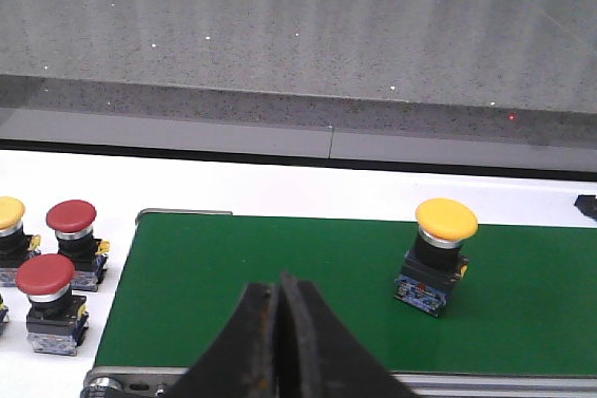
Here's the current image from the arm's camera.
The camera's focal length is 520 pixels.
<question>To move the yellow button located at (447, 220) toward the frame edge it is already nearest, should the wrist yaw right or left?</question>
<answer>Left.</answer>
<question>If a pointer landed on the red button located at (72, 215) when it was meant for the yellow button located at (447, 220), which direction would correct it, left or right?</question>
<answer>Right.</answer>
